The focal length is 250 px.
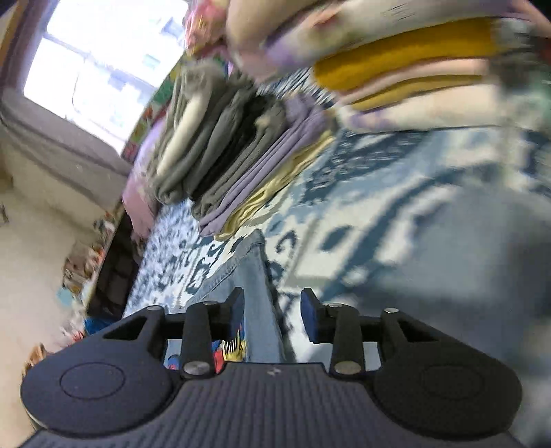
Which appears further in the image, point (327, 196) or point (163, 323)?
point (327, 196)

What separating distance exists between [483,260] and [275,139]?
280 mm

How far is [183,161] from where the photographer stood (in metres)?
0.355

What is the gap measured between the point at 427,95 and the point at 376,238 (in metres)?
0.144

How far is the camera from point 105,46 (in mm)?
1085

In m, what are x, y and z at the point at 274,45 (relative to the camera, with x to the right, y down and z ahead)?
(0.002, -0.160, 0.177)

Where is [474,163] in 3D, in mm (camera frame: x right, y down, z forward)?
(167, -57, 157)

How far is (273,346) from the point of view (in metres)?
0.234

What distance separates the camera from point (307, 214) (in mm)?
307

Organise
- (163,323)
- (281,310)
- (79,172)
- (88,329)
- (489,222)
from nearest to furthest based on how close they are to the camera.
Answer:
1. (163,323)
2. (489,222)
3. (281,310)
4. (88,329)
5. (79,172)

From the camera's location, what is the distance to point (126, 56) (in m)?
1.174

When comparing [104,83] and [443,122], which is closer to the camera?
[443,122]

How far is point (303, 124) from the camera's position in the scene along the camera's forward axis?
309mm

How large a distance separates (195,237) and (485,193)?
557 millimetres

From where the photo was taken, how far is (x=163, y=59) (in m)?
1.249

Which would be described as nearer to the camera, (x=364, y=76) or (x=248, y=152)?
(x=364, y=76)

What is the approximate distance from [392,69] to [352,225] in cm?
15.2

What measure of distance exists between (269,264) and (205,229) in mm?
154

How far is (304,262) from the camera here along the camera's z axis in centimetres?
27.4

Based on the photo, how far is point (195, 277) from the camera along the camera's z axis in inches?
19.03

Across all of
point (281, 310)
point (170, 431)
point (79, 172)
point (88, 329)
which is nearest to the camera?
point (170, 431)

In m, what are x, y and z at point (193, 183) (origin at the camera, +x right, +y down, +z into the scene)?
(-0.125, -0.078, 0.393)

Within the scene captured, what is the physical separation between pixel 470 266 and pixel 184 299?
481 millimetres
